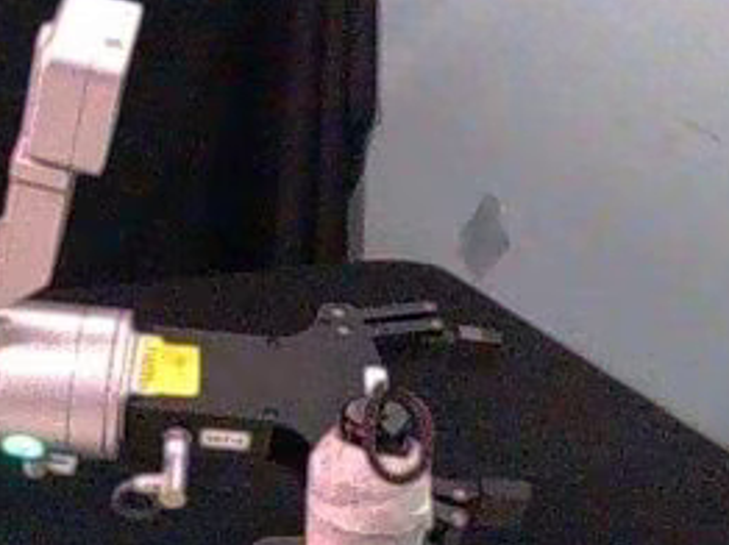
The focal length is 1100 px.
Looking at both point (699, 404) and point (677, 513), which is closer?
point (677, 513)

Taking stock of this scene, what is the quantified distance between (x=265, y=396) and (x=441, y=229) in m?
0.584

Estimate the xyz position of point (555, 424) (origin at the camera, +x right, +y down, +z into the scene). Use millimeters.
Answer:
(119, 95, 707)

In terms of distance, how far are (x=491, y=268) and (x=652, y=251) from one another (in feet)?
0.641

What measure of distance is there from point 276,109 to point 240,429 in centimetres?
68.7

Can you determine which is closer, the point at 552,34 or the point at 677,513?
the point at 677,513

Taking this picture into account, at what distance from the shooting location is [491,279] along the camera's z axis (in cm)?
92.2

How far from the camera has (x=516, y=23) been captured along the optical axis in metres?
0.848

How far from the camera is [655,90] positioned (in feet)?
2.376

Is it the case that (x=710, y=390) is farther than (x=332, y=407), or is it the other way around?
(x=710, y=390)

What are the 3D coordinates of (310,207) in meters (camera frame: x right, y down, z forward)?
(-0.055, -0.065, 1.084)

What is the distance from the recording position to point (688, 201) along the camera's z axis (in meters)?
0.709

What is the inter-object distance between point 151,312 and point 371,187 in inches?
12.74

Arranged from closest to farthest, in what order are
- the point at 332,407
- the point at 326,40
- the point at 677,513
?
the point at 332,407 < the point at 677,513 < the point at 326,40

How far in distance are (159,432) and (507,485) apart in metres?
0.128

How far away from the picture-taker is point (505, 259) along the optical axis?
898 mm

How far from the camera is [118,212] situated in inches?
40.63

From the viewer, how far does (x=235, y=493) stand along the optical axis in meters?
0.601

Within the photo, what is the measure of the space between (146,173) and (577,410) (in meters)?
0.495

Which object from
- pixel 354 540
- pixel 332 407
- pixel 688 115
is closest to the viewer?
pixel 354 540

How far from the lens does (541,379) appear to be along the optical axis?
0.770 metres

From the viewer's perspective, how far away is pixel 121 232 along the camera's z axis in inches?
40.95

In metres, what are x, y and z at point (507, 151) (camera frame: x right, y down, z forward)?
(0.113, -0.097, 0.880)
